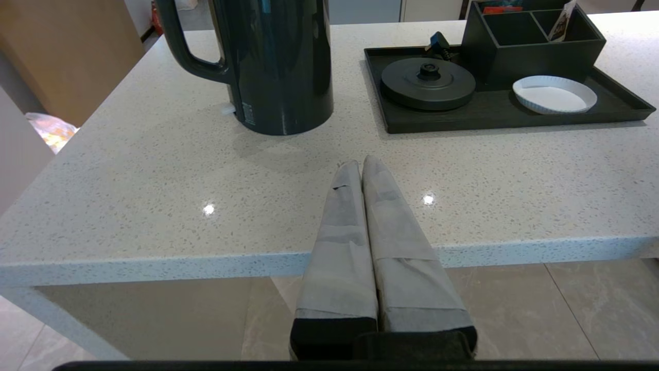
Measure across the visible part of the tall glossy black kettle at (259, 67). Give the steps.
Real span ≈ 16.7 cm
Endpoints: (183, 67), (330, 67)
Span in the image = 330 − 183 = 147 px
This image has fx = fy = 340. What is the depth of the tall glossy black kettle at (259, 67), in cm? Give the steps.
Depth = focal length × real span ÷ span in the image = 340 × 16.7 ÷ 147 = 38.6 cm
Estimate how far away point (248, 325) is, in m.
1.14
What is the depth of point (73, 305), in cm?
38.0
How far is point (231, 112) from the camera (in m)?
0.49
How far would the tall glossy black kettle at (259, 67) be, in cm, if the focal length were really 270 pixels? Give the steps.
Depth = focal length × real span ÷ span in the image = 270 × 16.7 ÷ 147 = 30.7 cm
